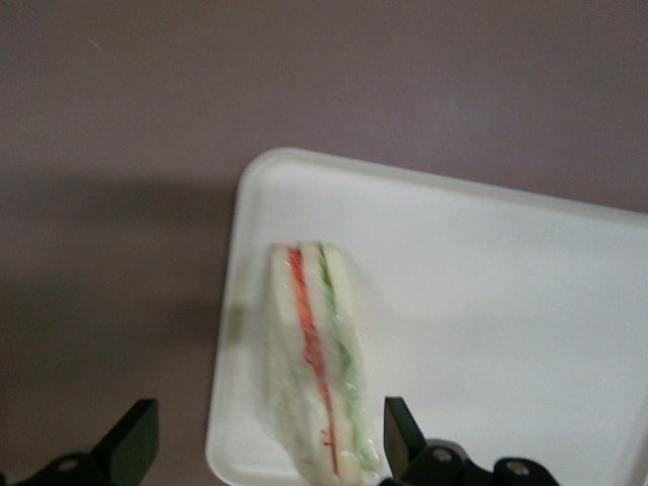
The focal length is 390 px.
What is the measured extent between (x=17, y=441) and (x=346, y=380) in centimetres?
26.1

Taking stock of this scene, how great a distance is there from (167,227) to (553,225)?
0.937 ft

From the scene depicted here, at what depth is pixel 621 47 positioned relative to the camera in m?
0.28

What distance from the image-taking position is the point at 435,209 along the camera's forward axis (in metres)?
0.29

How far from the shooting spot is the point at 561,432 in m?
0.34

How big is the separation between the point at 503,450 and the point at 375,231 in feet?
0.73

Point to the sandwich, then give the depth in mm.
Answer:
(315,370), 242 mm

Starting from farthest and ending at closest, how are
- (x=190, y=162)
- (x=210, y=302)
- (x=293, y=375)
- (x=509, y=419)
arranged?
(x=509, y=419) → (x=210, y=302) → (x=190, y=162) → (x=293, y=375)

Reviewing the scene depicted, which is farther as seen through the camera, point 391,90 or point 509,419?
point 509,419

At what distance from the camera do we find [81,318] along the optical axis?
0.28 m

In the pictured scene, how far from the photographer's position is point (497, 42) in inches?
10.62

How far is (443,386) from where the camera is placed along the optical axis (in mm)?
317

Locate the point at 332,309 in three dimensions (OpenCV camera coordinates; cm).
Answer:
(0.4, 4.1, 26.2)

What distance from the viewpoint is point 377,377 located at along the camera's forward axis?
0.31m

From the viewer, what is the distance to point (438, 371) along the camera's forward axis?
31.4 centimetres

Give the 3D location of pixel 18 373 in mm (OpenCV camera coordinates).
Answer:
(-227, 92, 288)

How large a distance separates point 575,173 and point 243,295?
263 millimetres

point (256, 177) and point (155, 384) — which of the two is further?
point (155, 384)
